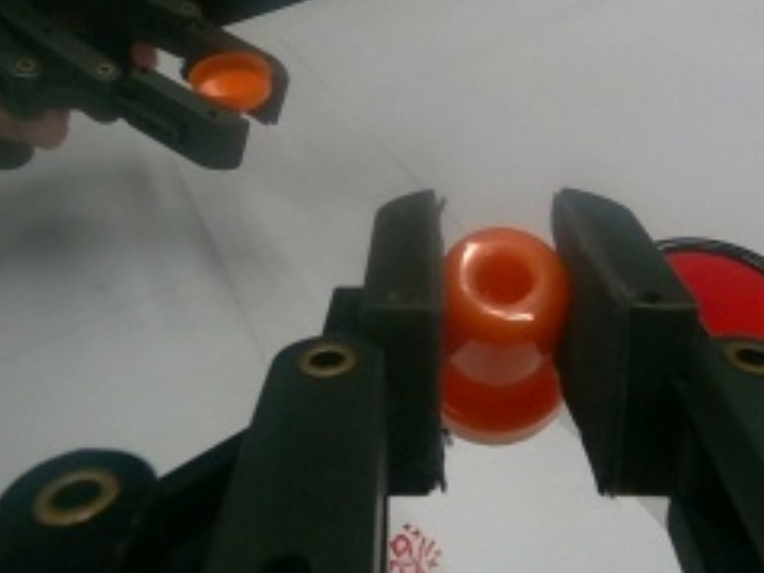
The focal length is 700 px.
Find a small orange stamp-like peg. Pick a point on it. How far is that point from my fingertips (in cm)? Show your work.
Where the fingertips would meet: pixel (491, 251), depth ≈ 11.2 cm
Small orange stamp-like peg: pixel (231, 75), depth ≈ 23.6 cm
Forward = object depth − fingertip depth = 23.6 − 11.2 = 12.4 cm
Right of the fingertips ≈ -7.8 cm
Down from the fingertips ≈ -5.2 cm
Straight-line distance = √(forward² + right² + down²) = √(12.4² + (-7.8)² + (-5.2)²) = 15.5 cm
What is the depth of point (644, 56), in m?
0.37
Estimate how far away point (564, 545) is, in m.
0.18
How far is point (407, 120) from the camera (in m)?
0.36
